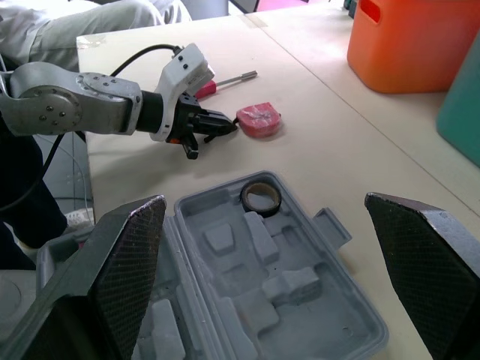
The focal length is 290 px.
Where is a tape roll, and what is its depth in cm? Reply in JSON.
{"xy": [256, 187], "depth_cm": 33.0}
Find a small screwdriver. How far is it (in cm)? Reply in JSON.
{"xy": [212, 88], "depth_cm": 48.0}
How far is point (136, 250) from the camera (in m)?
0.075
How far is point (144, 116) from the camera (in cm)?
33.8
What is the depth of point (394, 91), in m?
0.476
